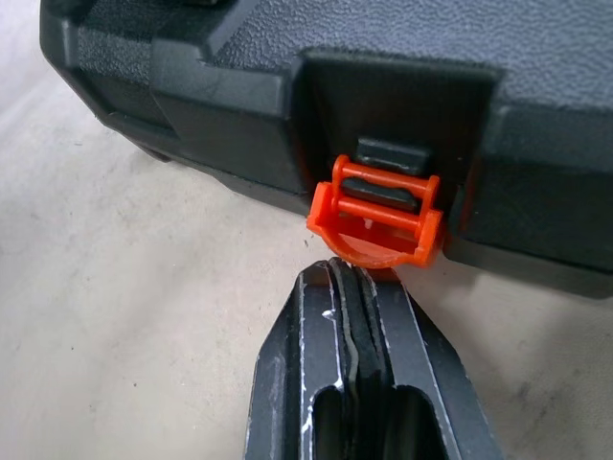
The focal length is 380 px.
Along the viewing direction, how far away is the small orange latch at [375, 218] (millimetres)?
76 mm from the camera.
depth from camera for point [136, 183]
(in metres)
Point [136, 183] sits about 0.151 m away.
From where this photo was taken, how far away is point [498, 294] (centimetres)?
About 9.5 cm from the camera.
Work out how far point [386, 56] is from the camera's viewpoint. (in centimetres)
6.2 cm or so.
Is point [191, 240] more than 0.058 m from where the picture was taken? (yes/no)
yes
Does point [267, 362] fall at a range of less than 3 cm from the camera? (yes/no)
no
